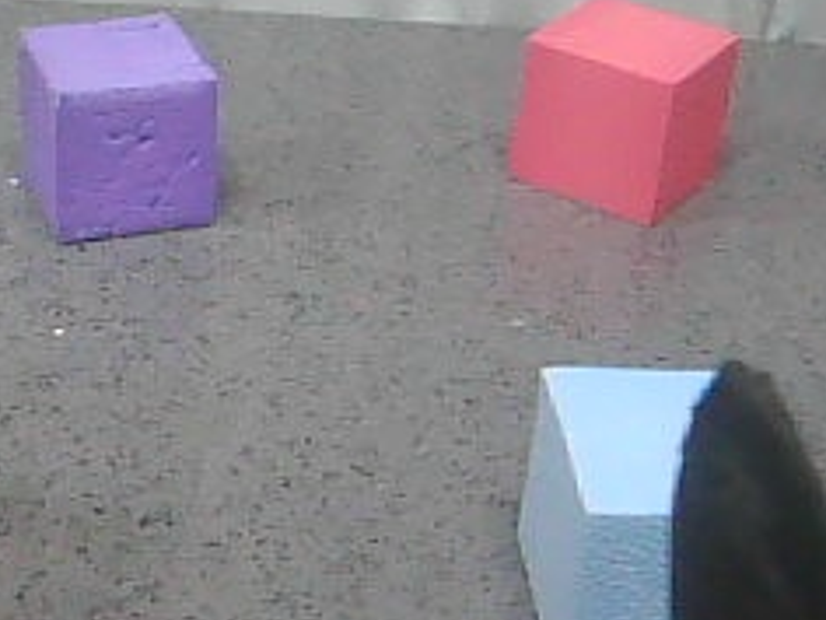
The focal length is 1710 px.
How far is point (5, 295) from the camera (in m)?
0.584
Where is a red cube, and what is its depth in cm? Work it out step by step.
Location: (624, 92)
Endpoints: (525, 79), (723, 137)
Apparent size = √((723 − 525)² + (137 − 79)²) = 206 px
Real size ≈ 8.3 cm
Distance from the camera = focal length × real size / apparent size = 1710 × 8.3 / 206 = 68.9 cm
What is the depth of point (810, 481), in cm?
9.9
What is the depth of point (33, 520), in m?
0.485
